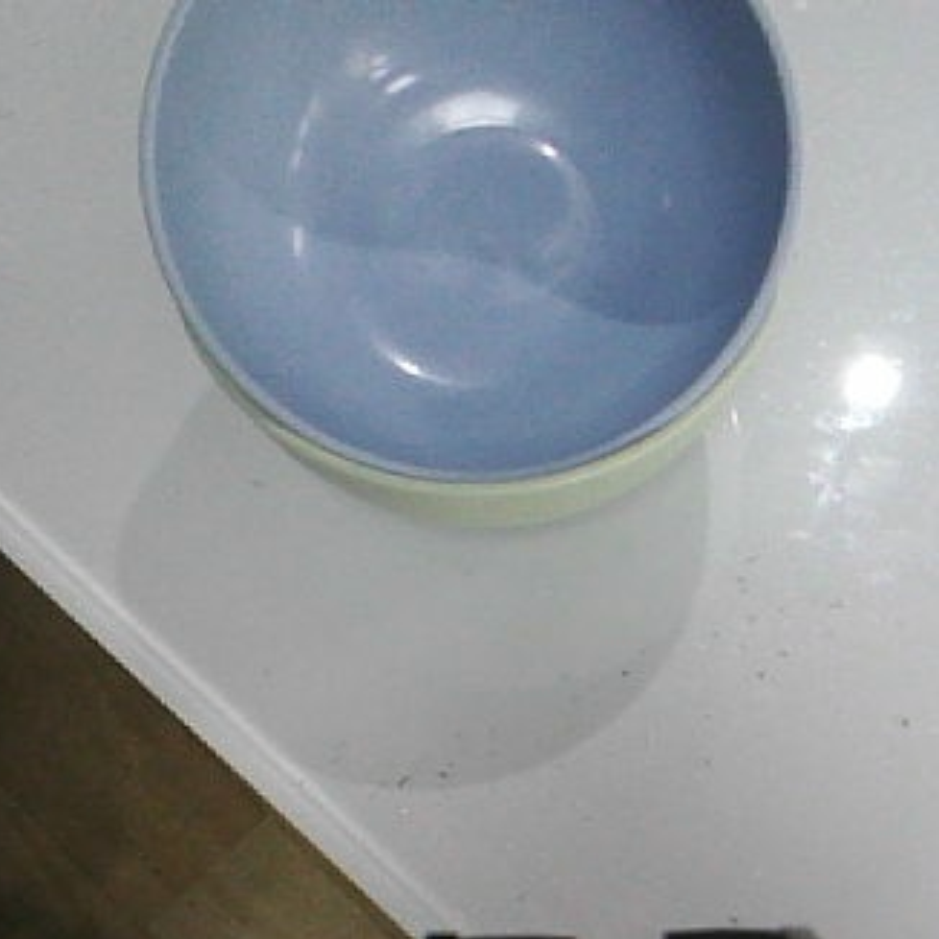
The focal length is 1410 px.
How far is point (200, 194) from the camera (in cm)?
30.3
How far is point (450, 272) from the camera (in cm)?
34.8
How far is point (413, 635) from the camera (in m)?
0.34
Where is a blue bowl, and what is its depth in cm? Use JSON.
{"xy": [468, 237], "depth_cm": 35.0}
